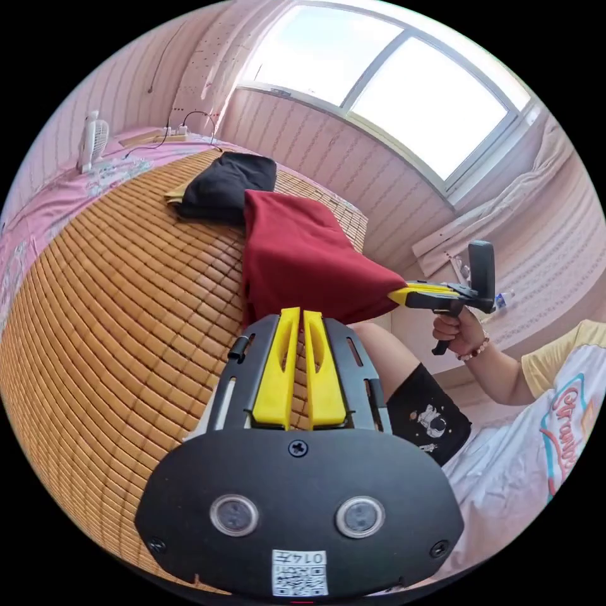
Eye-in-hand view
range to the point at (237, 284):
0.316 m
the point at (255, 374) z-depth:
0.075 m
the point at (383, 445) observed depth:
0.045 m
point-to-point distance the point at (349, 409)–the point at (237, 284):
0.304 m
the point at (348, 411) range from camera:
0.063 m
